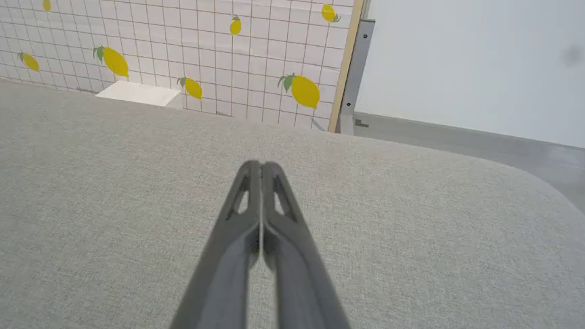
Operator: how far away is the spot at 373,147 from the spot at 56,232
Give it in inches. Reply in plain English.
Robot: The spot at 373,147 lies at a distance from the spot at 56,232 of about 14.0 in.
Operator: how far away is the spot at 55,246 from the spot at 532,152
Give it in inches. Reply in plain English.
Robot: The spot at 55,246 lies at a distance from the spot at 532,152 of about 51.4 in.
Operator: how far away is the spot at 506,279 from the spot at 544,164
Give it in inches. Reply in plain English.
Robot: The spot at 506,279 lies at a distance from the spot at 544,164 of about 42.5 in.
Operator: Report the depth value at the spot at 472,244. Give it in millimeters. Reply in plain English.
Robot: The camera is separated from the spot at 472,244 by 323 mm.
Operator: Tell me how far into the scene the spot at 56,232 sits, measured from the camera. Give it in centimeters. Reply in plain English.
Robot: Looking through the camera, the spot at 56,232 is about 25.4 cm away.
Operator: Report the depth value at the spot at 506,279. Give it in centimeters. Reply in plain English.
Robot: Looking through the camera, the spot at 506,279 is about 29.7 cm away.
